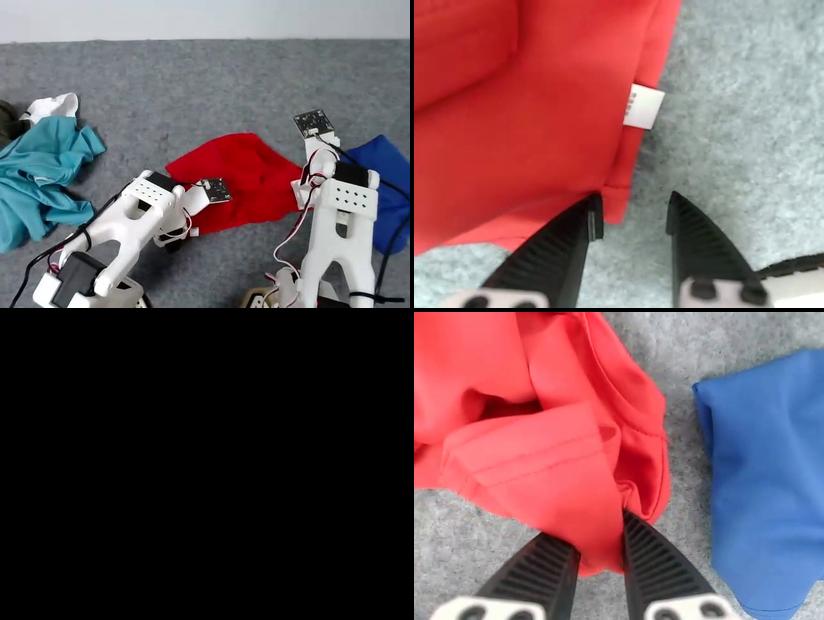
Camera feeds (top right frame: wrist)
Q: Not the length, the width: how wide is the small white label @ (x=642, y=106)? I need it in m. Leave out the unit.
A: 0.012
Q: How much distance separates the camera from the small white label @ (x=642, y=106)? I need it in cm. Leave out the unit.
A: 10.7
